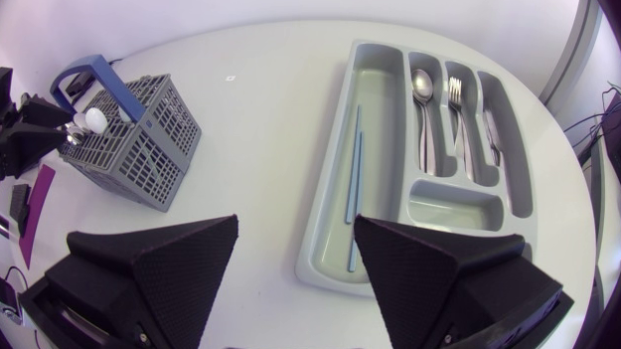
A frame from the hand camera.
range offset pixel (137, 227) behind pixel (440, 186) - 4.7 cm
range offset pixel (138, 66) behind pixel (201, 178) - 23.3 cm
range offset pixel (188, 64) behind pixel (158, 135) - 22.8 cm
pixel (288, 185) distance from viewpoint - 27.0 cm
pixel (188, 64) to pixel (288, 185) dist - 43.2 cm
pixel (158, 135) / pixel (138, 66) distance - 57.4 cm
